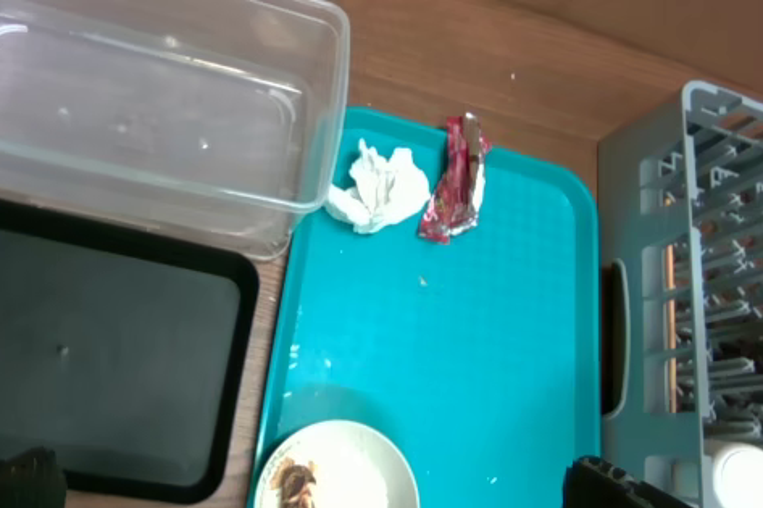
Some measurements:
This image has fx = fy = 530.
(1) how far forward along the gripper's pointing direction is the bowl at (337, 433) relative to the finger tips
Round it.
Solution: 25 cm
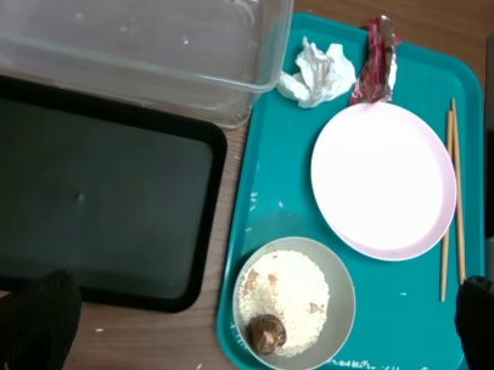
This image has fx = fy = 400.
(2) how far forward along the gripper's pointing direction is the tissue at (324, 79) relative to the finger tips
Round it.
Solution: 38 cm
